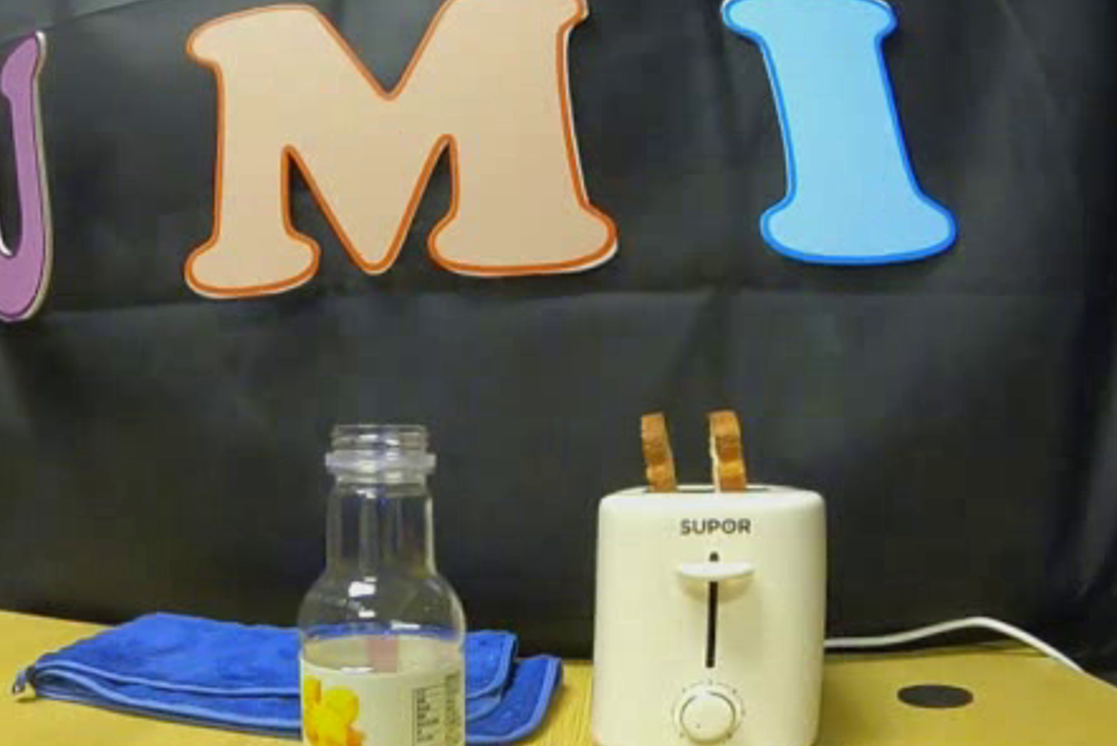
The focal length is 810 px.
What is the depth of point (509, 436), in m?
0.548
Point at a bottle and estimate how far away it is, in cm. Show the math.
Pixel: (377, 623)
Endpoints: (301, 661), (463, 661)
Apparent size = 463 - 301 = 162 px
Physical size ≈ 4.8 cm
Depth = focal length · physical size / apparent size = 810 · 4.8 / 162 = 24.0 cm
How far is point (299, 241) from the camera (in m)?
0.566
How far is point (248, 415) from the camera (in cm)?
59.9
